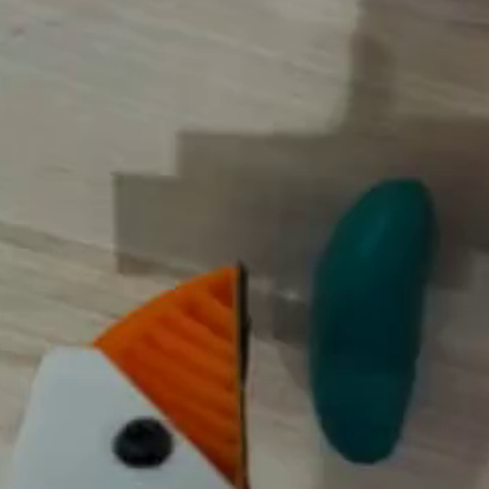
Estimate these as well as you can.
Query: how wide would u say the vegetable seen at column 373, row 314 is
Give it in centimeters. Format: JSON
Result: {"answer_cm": 3.2}
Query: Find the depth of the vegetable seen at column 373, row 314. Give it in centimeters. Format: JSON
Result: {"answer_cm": 19.6}
